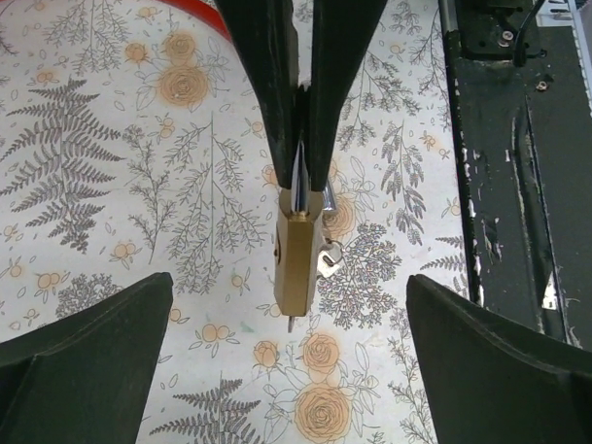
what depth is the small silver key at [330, 260] at
Report lengths in millimeters. Use a full sentence.
Relative to the camera, the small silver key at [330, 260] sits at a depth of 322 millimetres.
Find the depth of the spot at pixel [87, 148]. Report lengths in millimeters. Use a full sentence.
From the lens, the spot at pixel [87, 148] is about 347 millimetres away.
From this vantage point, how far off is the spot at pixel [61, 145]? Report lengths in millimeters. Use a full sentence.
The camera sees the spot at pixel [61, 145] at a depth of 347 millimetres.
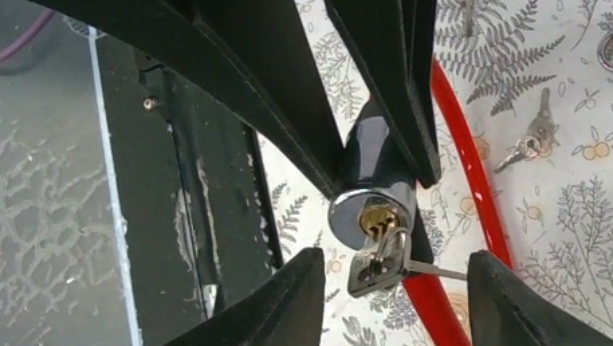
what depth is the key at [378, 260] at
Report lengths in millimeters. Use a full sentence.
Relative to the camera, the key at [378, 260] sits at a depth of 161 millimetres.
Find the depth of the spot at pixel [195, 157]. Report lengths in millimeters. Use a full sentence.
From the lens, the spot at pixel [195, 157] is about 473 millimetres away.
From this vantage point, how far off is the spot at pixel [510, 157]? Report lengths in millimeters. Use a full sentence.
The camera sees the spot at pixel [510, 157] at a depth of 368 millimetres.
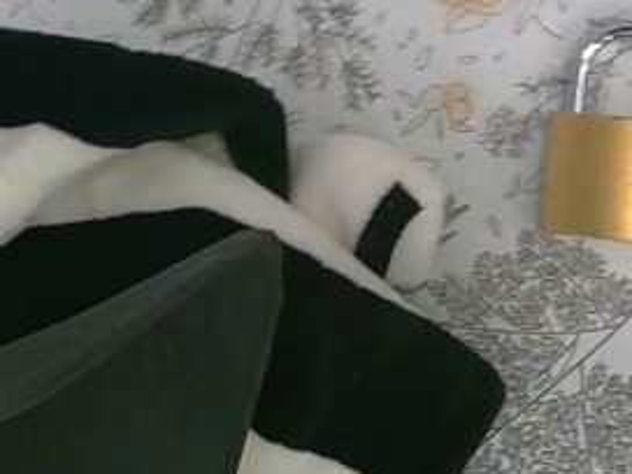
what depth is the black-and-white striped cloth at [56, 231] at
Report lengths in millimeters. Use a full sentence.
Relative to the camera, the black-and-white striped cloth at [56, 231] sits at a depth of 321 millimetres.
Find the depth of the spot at pixel [437, 108]. Report lengths in millimeters. Use a full sentence.
From the lens, the spot at pixel [437, 108] is about 341 millimetres away.
From this vantage point, how far off is the spot at pixel [166, 300]? Report lengths in millimeters. Use a full sentence.
The camera sees the spot at pixel [166, 300] at a depth of 121 millimetres.
